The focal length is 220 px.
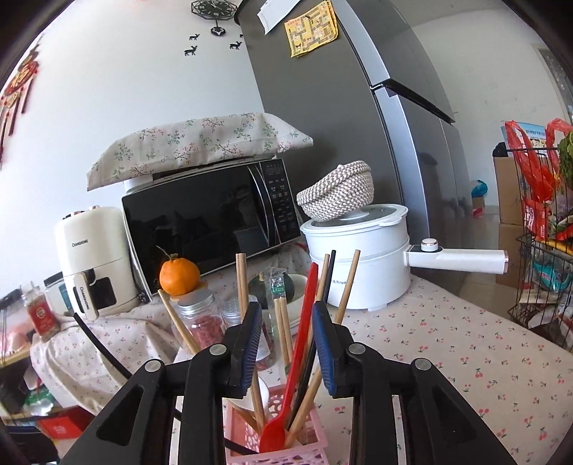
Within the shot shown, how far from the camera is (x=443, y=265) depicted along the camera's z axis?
321 mm

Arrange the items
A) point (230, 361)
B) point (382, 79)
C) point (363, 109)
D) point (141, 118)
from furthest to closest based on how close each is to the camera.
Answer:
1. point (141, 118)
2. point (363, 109)
3. point (382, 79)
4. point (230, 361)

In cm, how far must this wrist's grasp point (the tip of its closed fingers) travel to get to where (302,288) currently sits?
31.0

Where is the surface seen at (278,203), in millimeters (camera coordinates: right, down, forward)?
(-28, -131, 591)

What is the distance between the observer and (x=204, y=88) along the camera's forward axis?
72.5 cm

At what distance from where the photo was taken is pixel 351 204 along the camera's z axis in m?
0.40

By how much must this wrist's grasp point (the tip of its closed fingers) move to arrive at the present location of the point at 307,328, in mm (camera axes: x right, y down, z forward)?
(14, 25, 39)

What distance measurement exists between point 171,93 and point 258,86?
404 millimetres

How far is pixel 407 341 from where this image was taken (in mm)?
294

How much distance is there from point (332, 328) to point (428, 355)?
27.0cm

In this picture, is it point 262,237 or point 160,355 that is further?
point 262,237

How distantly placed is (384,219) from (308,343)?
264 millimetres

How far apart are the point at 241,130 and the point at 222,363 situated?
565mm

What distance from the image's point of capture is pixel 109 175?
320 millimetres

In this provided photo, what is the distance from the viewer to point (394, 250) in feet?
1.20

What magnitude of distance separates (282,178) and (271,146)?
98 mm

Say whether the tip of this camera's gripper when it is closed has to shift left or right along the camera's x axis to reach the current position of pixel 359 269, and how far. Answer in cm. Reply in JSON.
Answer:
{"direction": "right", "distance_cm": 12.4}

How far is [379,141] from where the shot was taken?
1.663 feet

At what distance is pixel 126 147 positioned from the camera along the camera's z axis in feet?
1.15

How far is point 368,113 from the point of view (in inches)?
19.35

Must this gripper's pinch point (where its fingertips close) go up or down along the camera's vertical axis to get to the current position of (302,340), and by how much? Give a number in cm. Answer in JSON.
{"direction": "down", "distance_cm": 3.4}

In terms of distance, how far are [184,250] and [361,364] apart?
1.606 feet

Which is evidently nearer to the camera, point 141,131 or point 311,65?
point 141,131

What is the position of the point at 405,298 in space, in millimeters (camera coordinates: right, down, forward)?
(245, 99, 407)

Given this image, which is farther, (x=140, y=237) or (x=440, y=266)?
(x=140, y=237)

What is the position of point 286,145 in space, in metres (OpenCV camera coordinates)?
(-0.005, -0.289, 0.551)

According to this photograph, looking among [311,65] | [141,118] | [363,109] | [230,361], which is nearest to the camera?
[230,361]
